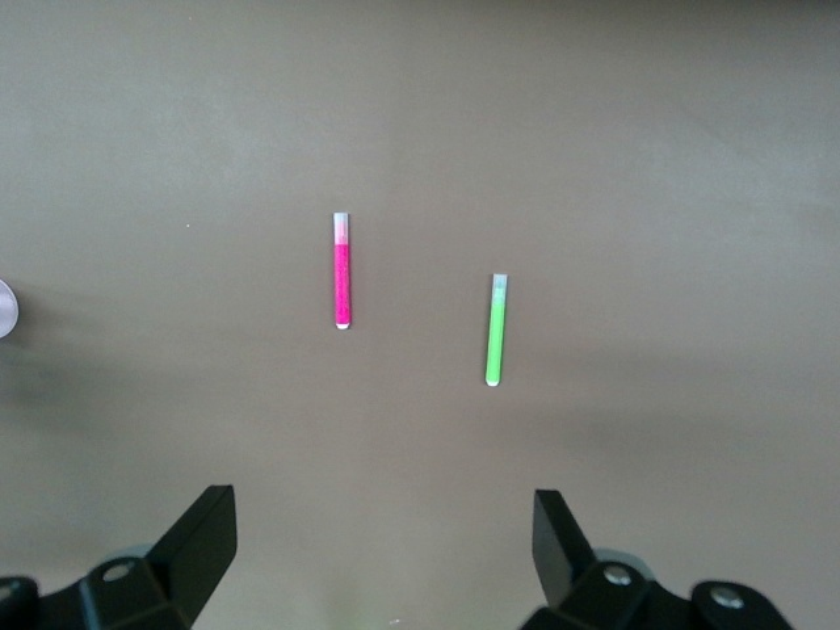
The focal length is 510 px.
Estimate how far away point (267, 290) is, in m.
0.59
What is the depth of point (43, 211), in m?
0.58
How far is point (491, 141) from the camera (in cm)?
56.5
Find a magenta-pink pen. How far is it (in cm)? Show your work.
Location: (339, 219)
Edge pixels: (341, 213), (341, 328)
Apparent span = 328 - 213 = 115 px
Real span: about 13.3 cm
Depth = focal length * real span / apparent span = 510 * 13.3 / 115 = 59.0 cm
